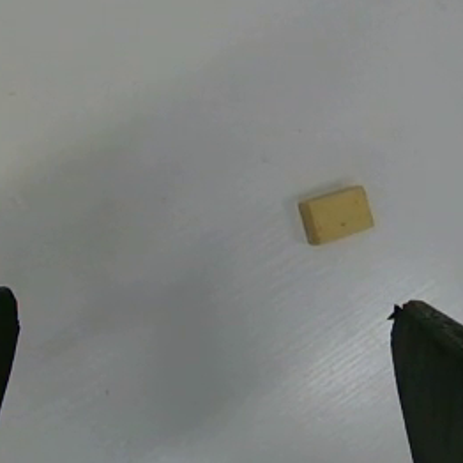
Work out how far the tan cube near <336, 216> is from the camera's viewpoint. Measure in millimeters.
340 millimeters
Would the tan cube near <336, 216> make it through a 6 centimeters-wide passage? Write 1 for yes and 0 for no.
1
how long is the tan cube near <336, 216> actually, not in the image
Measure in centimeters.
3.5 centimeters
